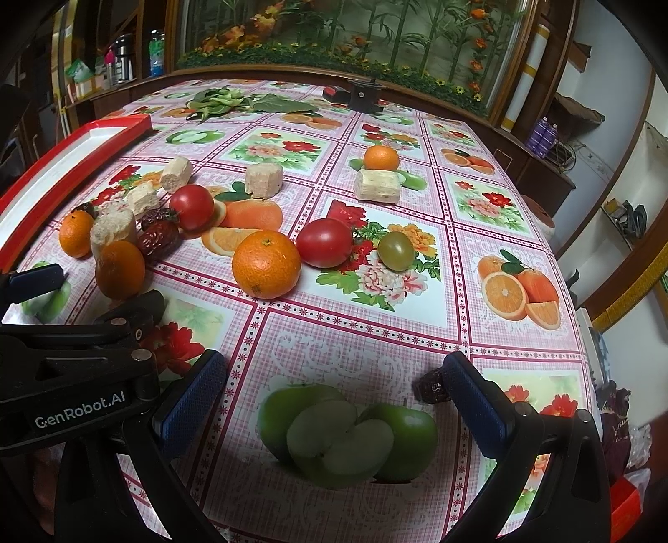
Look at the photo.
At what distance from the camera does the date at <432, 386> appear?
Approximately 11.3 centimeters.
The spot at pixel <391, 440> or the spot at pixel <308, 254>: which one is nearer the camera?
Going with the spot at pixel <391, 440>.
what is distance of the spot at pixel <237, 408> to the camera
Close to 10.0 centimeters.
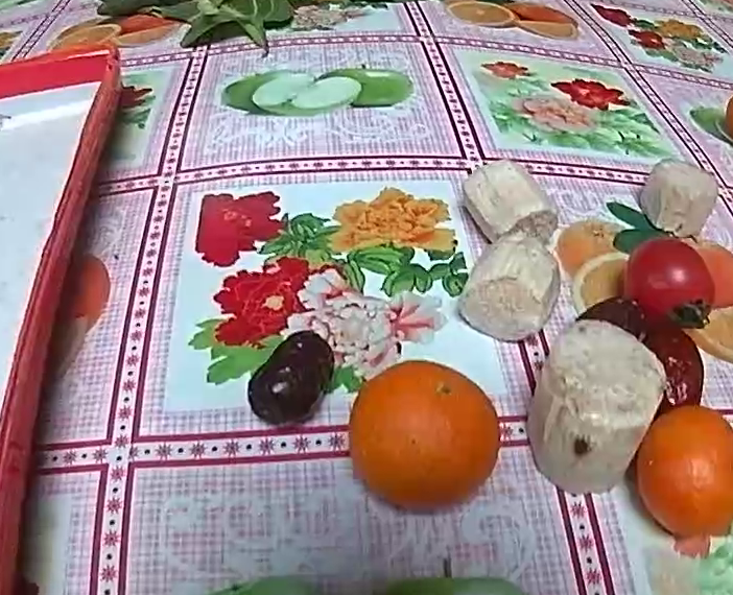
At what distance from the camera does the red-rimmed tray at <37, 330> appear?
Approximately 16.0 centimeters.
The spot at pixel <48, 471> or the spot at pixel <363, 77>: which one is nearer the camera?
Going with the spot at pixel <48, 471>.
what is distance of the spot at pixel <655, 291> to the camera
Close to 18.4 centimeters.
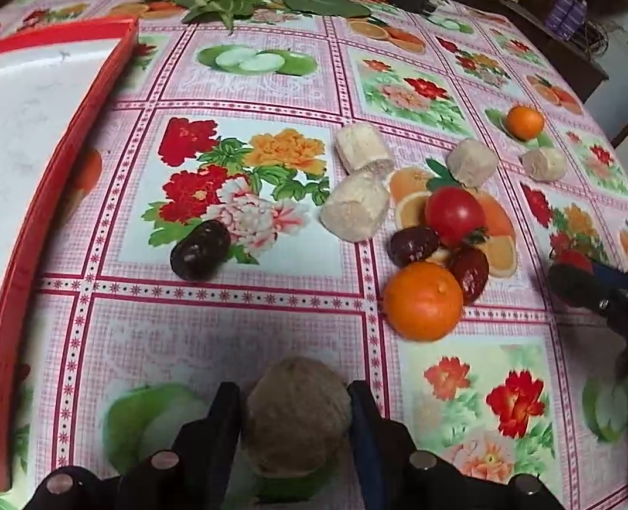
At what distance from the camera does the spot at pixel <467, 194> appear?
Approximately 16.8 centimeters.
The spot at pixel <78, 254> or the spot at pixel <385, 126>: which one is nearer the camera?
Going with the spot at pixel <78, 254>.
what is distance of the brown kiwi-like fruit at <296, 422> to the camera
Close to 9.4 centimeters.
